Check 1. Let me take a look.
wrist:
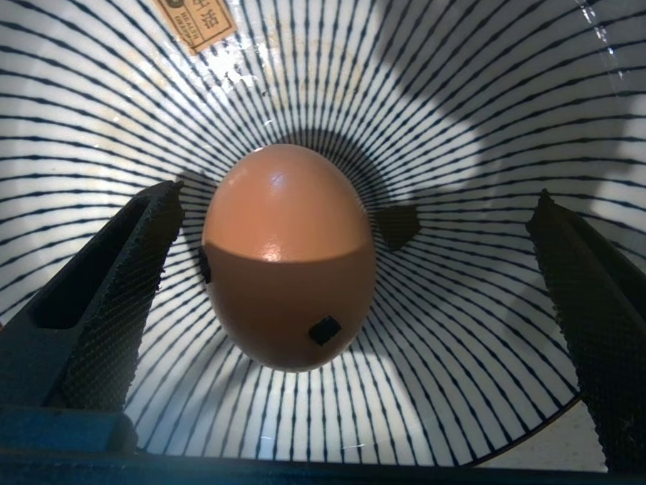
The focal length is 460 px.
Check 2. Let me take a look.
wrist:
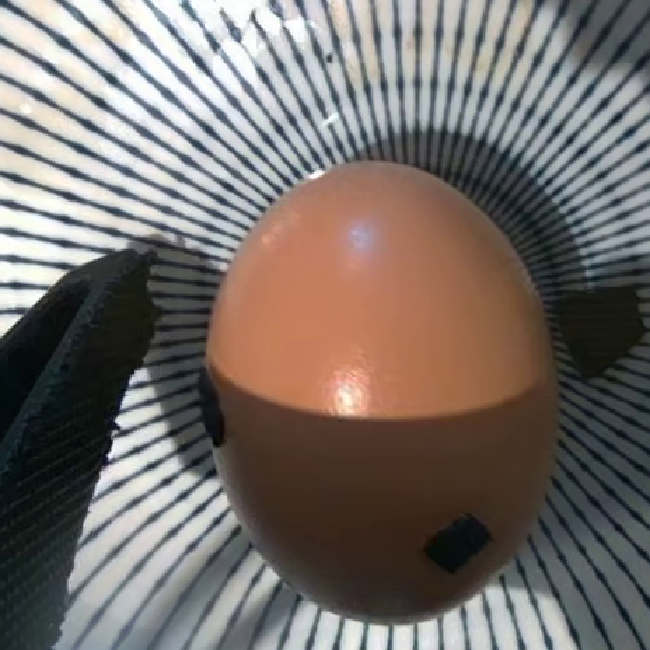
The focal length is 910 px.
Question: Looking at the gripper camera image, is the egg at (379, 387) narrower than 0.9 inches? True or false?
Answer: False.

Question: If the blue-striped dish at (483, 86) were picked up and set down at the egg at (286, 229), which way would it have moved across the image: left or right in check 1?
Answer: Left.

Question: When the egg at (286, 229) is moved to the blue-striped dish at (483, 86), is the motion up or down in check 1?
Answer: Up.

